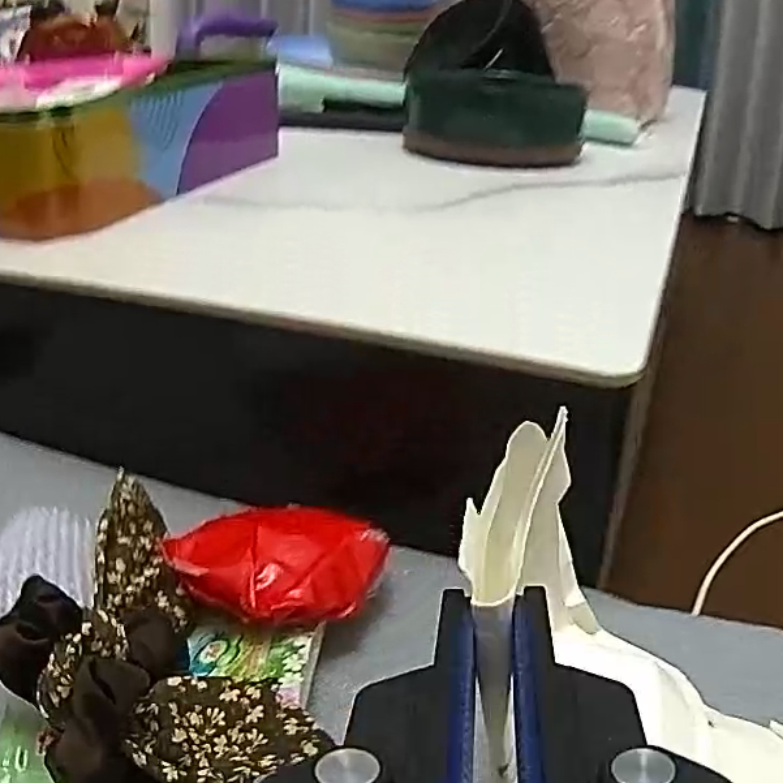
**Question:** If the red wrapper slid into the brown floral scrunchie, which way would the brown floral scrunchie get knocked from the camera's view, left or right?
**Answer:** left

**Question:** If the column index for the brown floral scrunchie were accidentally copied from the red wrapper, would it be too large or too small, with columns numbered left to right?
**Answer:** too large

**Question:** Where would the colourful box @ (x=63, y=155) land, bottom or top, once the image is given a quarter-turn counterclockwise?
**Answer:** bottom

